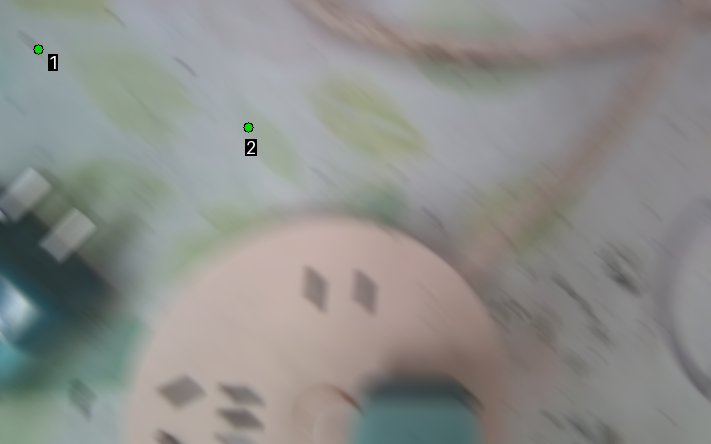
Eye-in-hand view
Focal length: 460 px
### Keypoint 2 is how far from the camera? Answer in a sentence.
The range from the camera to keypoint 2 is 0.143 metres.

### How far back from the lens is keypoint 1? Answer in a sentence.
Along the camera's viewing axis, keypoint 1 is 0.138 metres out.

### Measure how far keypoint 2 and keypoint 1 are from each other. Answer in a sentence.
The 3D distance between keypoint 2 and keypoint 1 comes to 0.055 metres.

